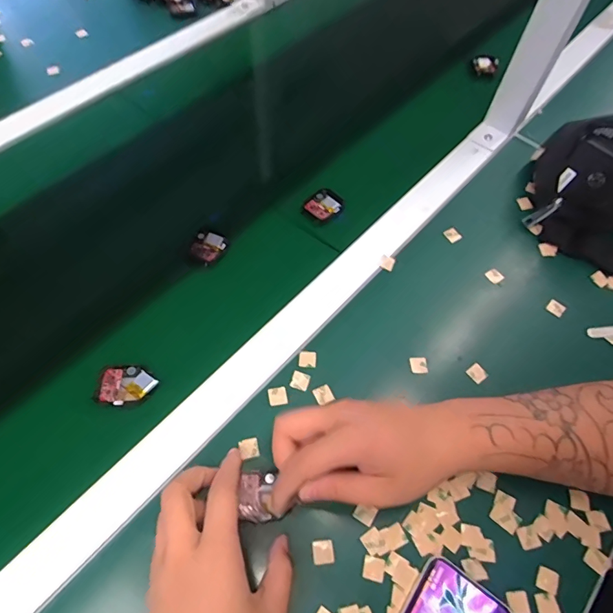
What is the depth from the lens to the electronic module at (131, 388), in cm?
38.4
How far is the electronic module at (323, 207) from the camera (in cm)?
50.4
